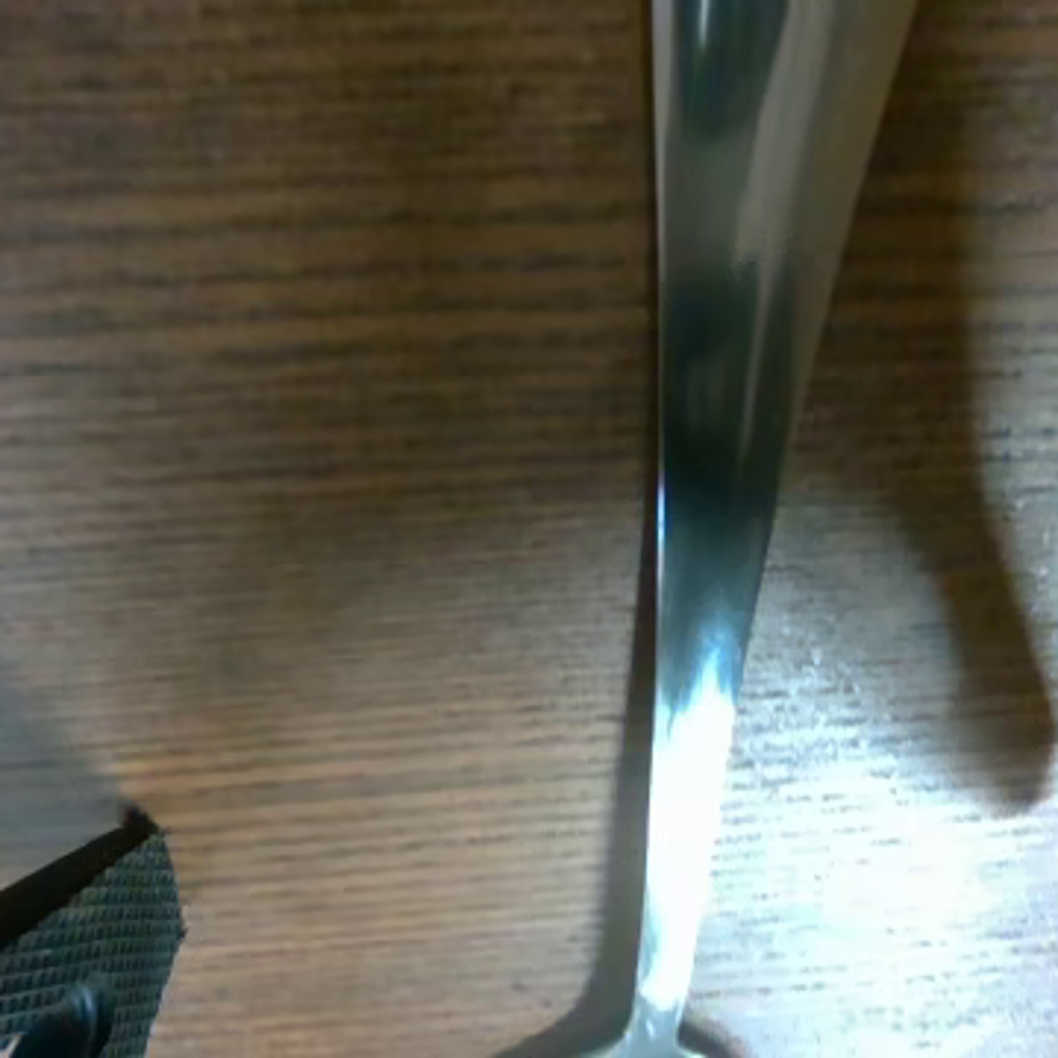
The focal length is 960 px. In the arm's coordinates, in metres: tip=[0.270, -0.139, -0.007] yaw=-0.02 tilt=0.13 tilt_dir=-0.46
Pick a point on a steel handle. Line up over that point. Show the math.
Steel handle: pixel (697, 442)
Going straight down, the gripper lands at: (610, 836)
Offset right in the picture ≈ 0.008 m
Offset up in the picture ≈ 0.044 m
Picture right, in the arm's axes = (cos(yaw), sin(yaw)) = (cos(-0.02), sin(-0.02)) = (1.000, -0.020)
Picture up, in the arm's axes = (-sin(yaw), cos(yaw)) = (0.020, 1.000)
Move = offset right * picture right + offset up * picture up = 0.008 * (1.000, -0.020) + 0.044 * (0.020, 1.000) = (0.009, 0.044) m
Goal = tip + move = (0.270, -0.139) + (0.009, 0.044) = (0.279, -0.095) m
Length of the move = sqrt(0.009^2 + 0.044^2) = 0.045 m
Lined up before the move (within 0.02 m)? 0.045 >= 0.02, so no
